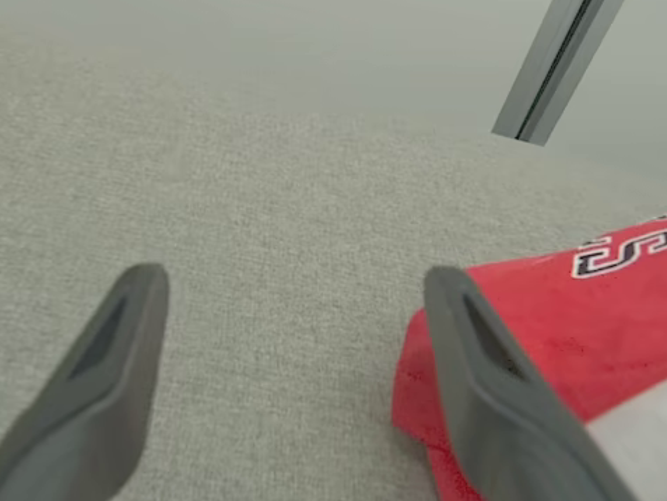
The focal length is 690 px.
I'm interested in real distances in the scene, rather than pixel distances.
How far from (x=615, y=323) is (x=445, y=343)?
0.280 ft

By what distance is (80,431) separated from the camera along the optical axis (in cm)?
7.5

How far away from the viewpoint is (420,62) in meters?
0.702

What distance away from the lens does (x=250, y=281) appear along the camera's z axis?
0.793ft

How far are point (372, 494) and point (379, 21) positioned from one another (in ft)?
1.875

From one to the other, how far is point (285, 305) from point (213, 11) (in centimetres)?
52.0

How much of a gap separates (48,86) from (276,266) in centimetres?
15.6

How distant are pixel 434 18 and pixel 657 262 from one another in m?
0.551

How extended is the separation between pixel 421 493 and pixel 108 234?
0.447 ft

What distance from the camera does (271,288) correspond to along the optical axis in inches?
9.53

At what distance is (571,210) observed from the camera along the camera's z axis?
1.148 ft

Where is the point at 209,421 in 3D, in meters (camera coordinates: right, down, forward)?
(-0.035, 0.048, 0.193)

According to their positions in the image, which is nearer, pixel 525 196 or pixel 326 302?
pixel 326 302

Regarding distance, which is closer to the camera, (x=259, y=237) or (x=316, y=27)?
(x=259, y=237)

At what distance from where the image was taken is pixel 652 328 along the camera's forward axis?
0.157m

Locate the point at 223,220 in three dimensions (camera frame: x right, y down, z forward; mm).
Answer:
(-42, -12, 266)

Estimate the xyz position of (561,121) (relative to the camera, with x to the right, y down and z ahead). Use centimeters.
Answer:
(24.7, -14.0, 74.5)

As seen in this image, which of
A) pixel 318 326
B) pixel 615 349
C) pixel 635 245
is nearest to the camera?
pixel 615 349

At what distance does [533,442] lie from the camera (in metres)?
0.074

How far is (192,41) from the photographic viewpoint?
2.276ft

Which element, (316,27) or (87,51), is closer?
(87,51)

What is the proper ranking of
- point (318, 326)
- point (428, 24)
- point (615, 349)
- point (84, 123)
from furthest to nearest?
point (428, 24), point (84, 123), point (318, 326), point (615, 349)

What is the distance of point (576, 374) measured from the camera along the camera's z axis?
0.513 feet
